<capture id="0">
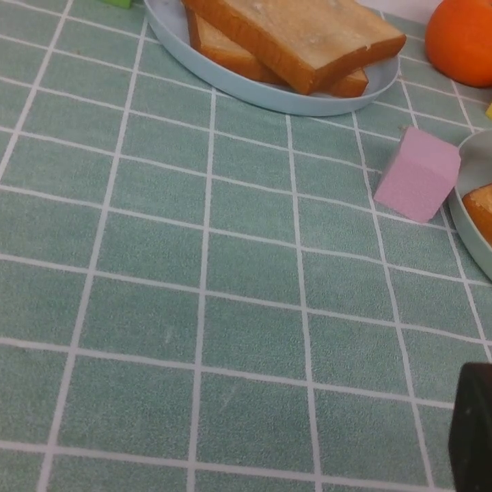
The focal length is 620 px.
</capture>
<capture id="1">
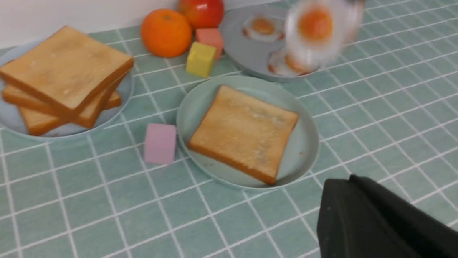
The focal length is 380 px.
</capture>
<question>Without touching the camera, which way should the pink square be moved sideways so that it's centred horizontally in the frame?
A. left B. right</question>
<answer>B</answer>
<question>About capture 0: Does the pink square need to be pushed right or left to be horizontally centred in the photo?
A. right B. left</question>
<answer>B</answer>
